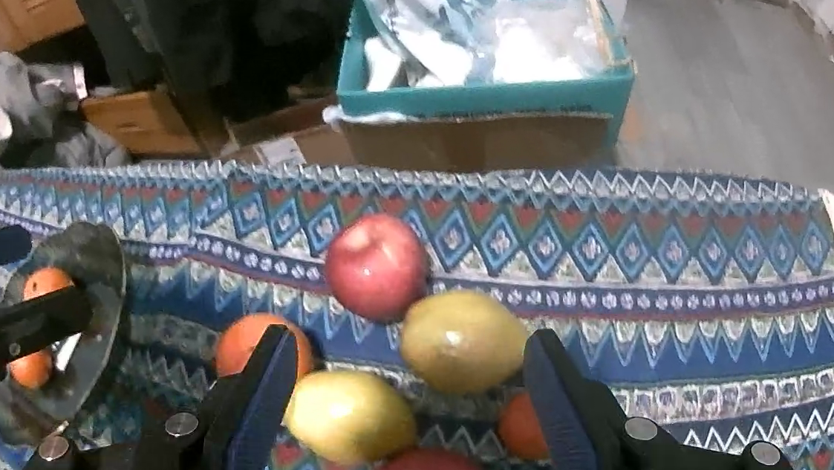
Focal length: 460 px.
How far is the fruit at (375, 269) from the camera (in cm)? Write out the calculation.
Real span: about 6.7 cm
Endpoints: (341, 302), (414, 233)
Span in pixels = sqrt((414 - 341)^2 + (302 - 233)^2) = 100 px
Depth = focal length * real span / span in pixels = 460 * 6.7 / 100 = 30.8 cm
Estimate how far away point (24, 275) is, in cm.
38.1
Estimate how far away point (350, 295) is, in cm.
29.6
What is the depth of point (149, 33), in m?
0.59
